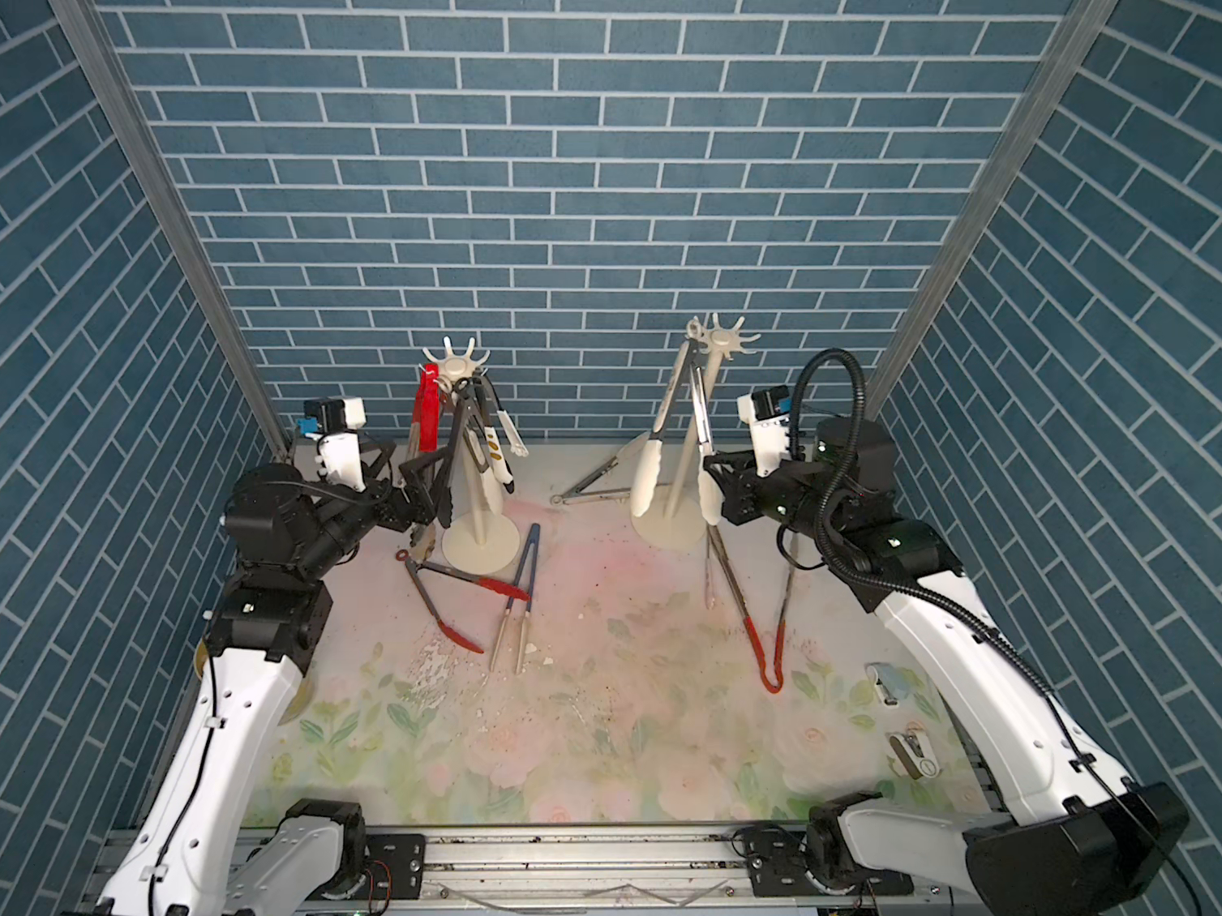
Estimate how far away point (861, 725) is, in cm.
88.0
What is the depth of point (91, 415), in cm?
74.5
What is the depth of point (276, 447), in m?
1.244
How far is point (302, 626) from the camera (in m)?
0.507
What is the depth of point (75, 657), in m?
0.713
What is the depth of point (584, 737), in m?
0.860
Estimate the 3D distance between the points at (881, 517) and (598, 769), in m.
0.514
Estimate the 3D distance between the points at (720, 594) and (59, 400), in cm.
95.4
